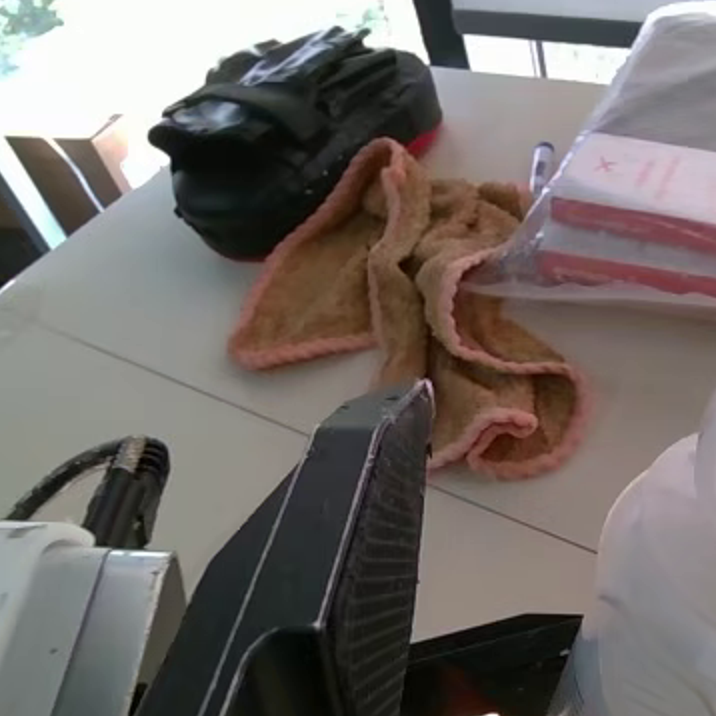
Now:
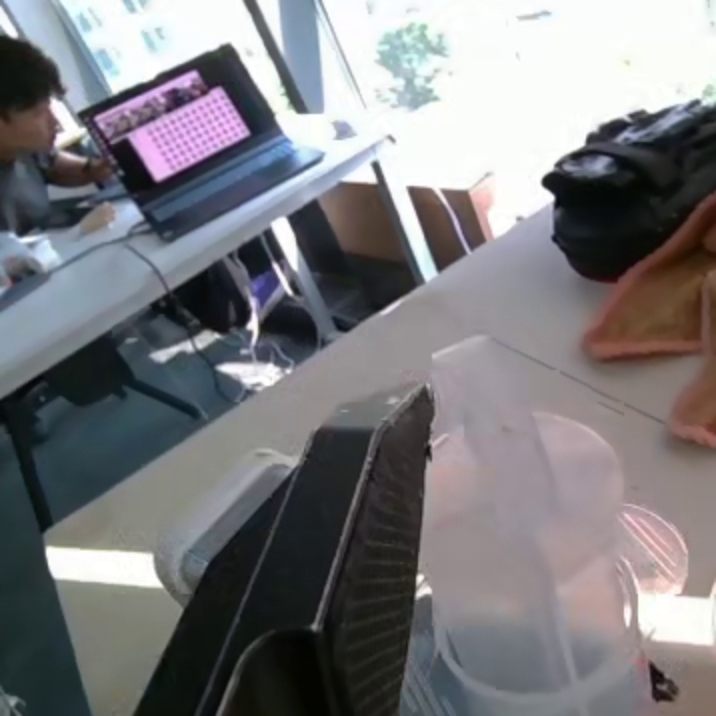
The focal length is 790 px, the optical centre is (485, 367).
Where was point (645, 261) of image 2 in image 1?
[295, 233]
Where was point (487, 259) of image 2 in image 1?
[95, 241]
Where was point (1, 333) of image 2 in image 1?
out of view
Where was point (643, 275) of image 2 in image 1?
[294, 252]
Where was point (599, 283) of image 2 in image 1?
[243, 264]
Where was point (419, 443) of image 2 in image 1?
on the gripper
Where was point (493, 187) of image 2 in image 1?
[122, 133]
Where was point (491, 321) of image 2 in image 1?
[105, 326]
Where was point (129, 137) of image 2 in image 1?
out of view
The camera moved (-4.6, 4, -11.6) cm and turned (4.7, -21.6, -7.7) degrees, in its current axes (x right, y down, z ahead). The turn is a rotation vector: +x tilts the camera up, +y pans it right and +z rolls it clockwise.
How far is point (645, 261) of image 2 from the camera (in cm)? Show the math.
Same point in image 1: (295, 233)
Lens distortion: small
Without the rotation = (295, 233) rotated by (-4.7, 21.6, 7.7) degrees = (612, 297)
Disparity in y = 297 - 261 = 36 px
Pixels from centre = 297 - 367 = -70 px
Depth = (focal length · move down - pixels from centre · move ahead) / disparity = (790 · 4 - (-70) · (-11.6)) / 36 = (3160 - 812) / 36 = 2348 / 36 = 65.2 cm
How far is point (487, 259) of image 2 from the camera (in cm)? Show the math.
Same point in image 1: (95, 241)
Lens distortion: small
Without the rotation = (95, 241) rotated by (-4.7, 21.6, 7.7) degrees = (435, 289)
Disparity in x = 435 - 487 = -52 px
Pixels from centre = 435 - 485 = -50 px
Depth = (focal length · move right - pixels from centre · move ahead) / disparity = (790 · (-4.6) - (-50) · (-11.6)) / (-52) = (-3634 - 580) / (-52) = -4214 / (-52) = 81.0 cm
